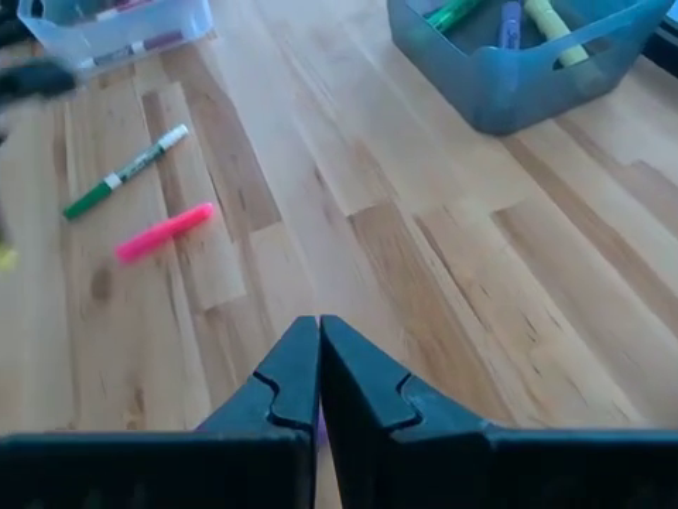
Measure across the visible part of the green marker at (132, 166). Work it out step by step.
Real size ≈ 13.6 cm
Edge pixels: (65, 217), (185, 127)
Size in the image = √((185 - 65)² + (217 - 127)²) = 150 px
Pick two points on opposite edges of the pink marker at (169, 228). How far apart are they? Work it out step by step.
Real size ≈ 8.6 cm
Edge pixels: (117, 258), (211, 205)
Size in the image = √((211 - 117)² + (258 - 205)²) = 108 px
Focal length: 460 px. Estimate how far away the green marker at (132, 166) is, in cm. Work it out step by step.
Depth = focal length × real size / size in the image = 460 × 13.6 / 150 = 41.7 cm
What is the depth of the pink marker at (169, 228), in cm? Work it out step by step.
Depth = focal length × real size / size in the image = 460 × 8.6 / 108 = 36.6 cm
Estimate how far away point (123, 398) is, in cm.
30.9
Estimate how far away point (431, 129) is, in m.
0.374
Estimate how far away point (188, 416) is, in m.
0.292
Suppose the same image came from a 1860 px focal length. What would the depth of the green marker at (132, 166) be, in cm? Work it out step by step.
Depth = focal length × real size / size in the image = 1860 × 13.6 / 150 = 168.6 cm
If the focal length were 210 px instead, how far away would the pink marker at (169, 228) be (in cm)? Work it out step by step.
Depth = focal length × real size / size in the image = 210 × 8.6 / 108 = 16.7 cm
